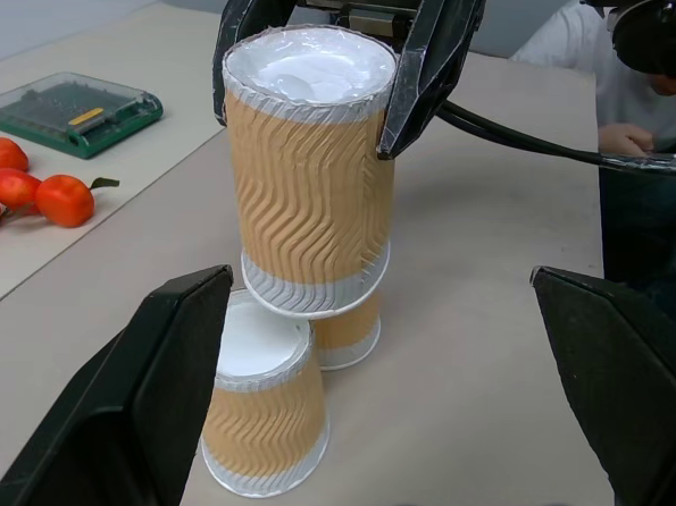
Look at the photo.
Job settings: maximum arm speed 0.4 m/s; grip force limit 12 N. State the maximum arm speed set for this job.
0.4 m/s
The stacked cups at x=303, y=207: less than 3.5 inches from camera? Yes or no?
no
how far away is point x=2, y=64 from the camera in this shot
I'd say 24.8 inches.
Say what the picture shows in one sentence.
A robotic gripper is lifting a sleeved paper cup over other cups on a table.
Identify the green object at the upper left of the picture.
It is a flat green case with a clear top.
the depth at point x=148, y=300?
About 3.0 inches from the camera.
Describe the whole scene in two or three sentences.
A black robotic gripper holds an upside-down paper cup with a tan corrugated sleeve above two similar cups on a light table. Orange-red fruits and a green case with a clear lid lie on the left, and a person is partly visible at the upper right. Dark gripper fingers extend into view from the left and right edges.
